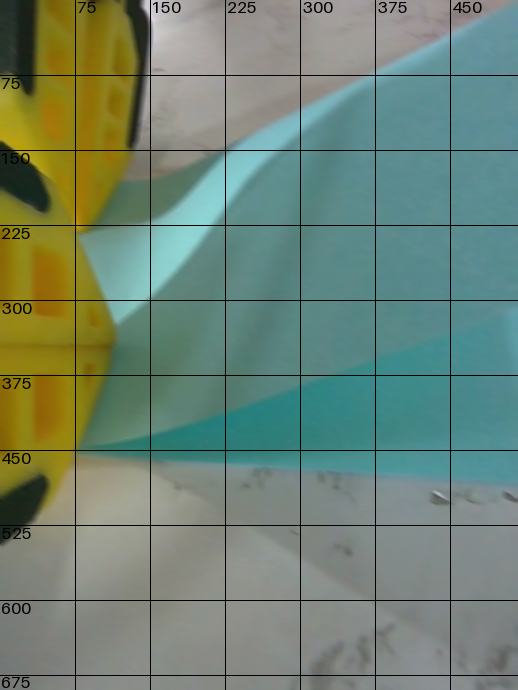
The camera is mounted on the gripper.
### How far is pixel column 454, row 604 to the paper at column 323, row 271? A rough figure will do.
59 mm

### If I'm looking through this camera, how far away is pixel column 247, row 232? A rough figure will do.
99 mm

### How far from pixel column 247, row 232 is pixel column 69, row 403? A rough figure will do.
54 mm

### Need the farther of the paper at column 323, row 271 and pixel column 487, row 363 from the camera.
the paper at column 323, row 271

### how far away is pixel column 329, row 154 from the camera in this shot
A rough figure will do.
114 mm

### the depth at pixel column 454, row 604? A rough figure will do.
46 mm

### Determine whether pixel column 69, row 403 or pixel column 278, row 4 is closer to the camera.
pixel column 69, row 403

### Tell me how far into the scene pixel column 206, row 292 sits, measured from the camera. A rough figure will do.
89 mm

